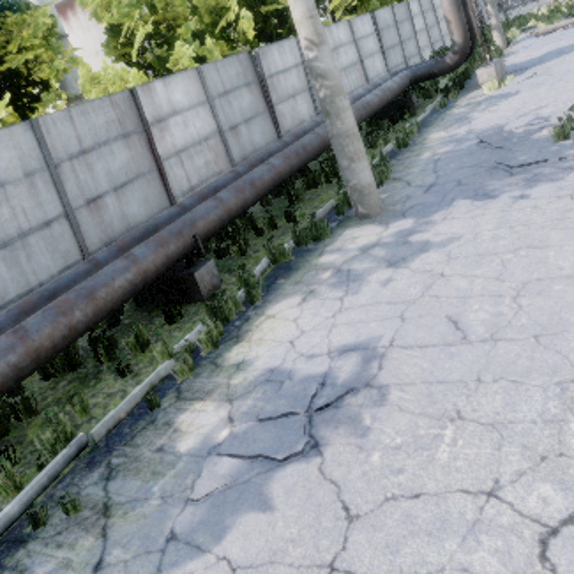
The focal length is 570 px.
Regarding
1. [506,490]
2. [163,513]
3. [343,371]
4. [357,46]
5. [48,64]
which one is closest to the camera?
[506,490]

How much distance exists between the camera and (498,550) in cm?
386

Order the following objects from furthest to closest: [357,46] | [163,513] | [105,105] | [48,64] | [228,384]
[357,46] > [48,64] > [105,105] > [228,384] > [163,513]

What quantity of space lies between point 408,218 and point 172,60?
33.0ft

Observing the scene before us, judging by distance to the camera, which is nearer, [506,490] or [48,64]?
[506,490]

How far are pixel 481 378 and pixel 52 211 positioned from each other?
25.8 ft

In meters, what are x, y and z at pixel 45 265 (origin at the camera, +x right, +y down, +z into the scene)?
(-4.42, -0.38, 9.83)

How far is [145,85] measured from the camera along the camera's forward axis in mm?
12383

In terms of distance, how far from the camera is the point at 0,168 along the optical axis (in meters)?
9.02

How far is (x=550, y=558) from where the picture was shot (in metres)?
3.73

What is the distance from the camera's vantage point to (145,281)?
26.2 ft

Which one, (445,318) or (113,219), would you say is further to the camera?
(113,219)

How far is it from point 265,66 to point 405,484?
14.7 metres

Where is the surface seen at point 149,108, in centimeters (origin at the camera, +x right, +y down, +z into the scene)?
(-322, -417, 1245)

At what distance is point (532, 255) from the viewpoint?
280 inches

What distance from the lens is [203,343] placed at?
24.1 feet

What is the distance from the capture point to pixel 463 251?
7794 mm

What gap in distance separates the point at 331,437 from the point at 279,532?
3.33 ft

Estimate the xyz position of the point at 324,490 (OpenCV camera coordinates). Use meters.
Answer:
(0.23, 1.49, 4.68)

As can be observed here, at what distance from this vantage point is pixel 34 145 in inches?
378

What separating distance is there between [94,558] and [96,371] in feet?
11.6

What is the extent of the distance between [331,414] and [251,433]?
0.75 metres

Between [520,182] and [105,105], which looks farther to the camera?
[105,105]
